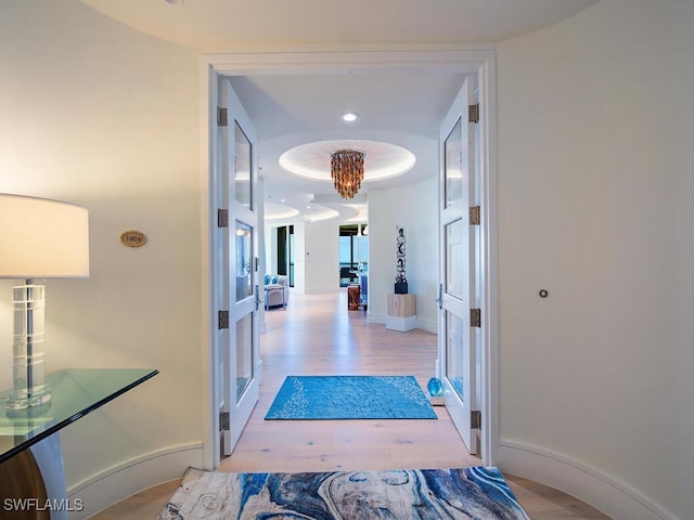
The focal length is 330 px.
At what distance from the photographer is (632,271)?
1626 millimetres

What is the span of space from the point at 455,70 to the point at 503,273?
4.28 feet

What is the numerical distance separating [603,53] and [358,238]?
11722mm

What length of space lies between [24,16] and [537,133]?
8.91 ft

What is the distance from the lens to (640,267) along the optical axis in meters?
1.60

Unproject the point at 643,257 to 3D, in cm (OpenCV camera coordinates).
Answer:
(142, -1, 158)

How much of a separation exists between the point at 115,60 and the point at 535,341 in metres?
2.90

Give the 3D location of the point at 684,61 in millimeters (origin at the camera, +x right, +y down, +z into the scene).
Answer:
(1474, -868, 1440)

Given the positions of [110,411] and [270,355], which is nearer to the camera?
[110,411]

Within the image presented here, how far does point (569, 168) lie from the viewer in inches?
73.0

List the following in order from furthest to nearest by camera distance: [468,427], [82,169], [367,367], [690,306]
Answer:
[367,367] → [468,427] → [82,169] → [690,306]

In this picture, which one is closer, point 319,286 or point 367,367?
point 367,367

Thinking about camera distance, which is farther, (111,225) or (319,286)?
(319,286)

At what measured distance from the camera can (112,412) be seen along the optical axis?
6.05ft

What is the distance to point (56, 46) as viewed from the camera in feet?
5.53

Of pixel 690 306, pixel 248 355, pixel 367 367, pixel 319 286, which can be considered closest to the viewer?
pixel 690 306

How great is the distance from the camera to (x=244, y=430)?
2521 millimetres

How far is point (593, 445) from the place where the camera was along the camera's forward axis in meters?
1.78

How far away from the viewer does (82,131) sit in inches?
70.0

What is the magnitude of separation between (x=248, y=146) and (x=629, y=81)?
8.03 ft

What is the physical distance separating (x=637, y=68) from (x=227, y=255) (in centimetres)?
243

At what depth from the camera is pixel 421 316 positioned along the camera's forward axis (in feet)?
19.8

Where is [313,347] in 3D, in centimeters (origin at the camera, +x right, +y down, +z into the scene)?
(-49, 130, 493)
